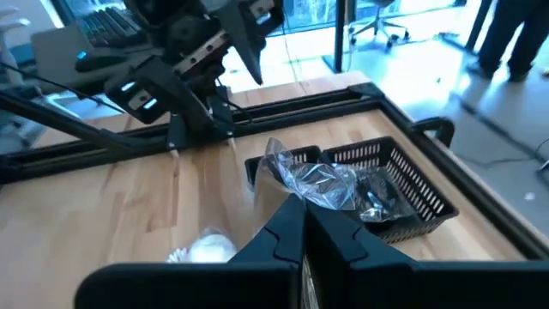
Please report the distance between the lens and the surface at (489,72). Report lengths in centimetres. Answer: Its depth is about 233.6 centimetres.
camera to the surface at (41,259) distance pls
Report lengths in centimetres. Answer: It's roughly 37.1 centimetres from the lens.
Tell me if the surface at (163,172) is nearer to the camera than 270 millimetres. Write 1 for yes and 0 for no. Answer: 0
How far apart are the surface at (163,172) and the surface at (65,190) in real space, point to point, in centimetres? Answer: Approximately 16.5 centimetres.
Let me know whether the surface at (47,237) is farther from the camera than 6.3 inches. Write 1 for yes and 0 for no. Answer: 1
